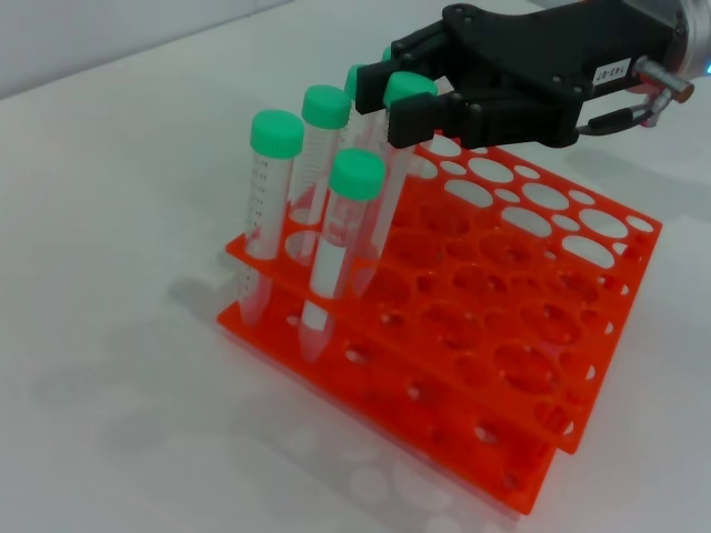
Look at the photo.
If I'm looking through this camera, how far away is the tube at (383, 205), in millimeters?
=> 296 millimeters
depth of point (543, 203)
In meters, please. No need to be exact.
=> 0.45 meters
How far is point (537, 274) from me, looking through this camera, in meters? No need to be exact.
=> 0.35 meters
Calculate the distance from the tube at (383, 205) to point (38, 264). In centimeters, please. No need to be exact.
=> 18 centimeters
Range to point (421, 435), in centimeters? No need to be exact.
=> 31 centimeters
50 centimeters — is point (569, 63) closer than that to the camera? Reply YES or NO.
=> YES
